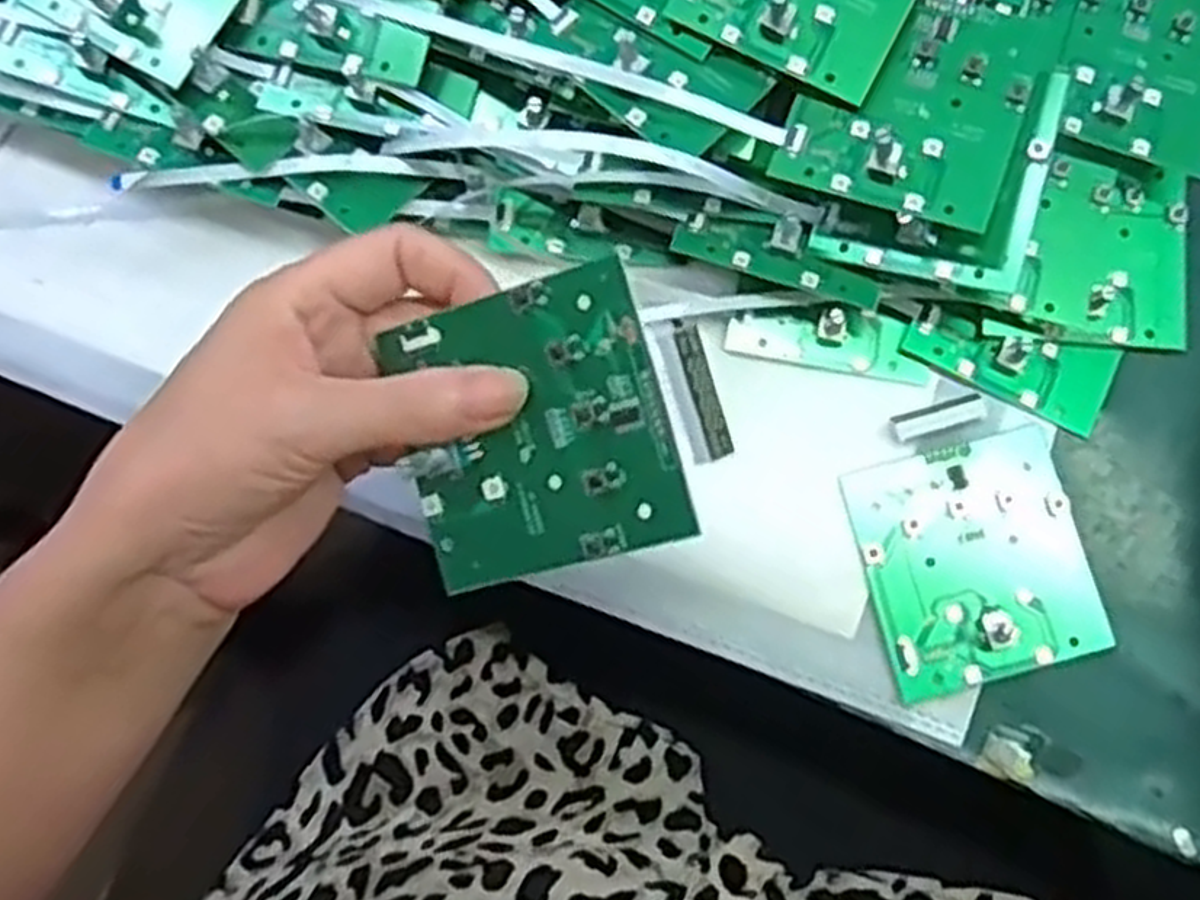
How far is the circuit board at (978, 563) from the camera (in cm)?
39.2
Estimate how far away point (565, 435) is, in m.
0.30
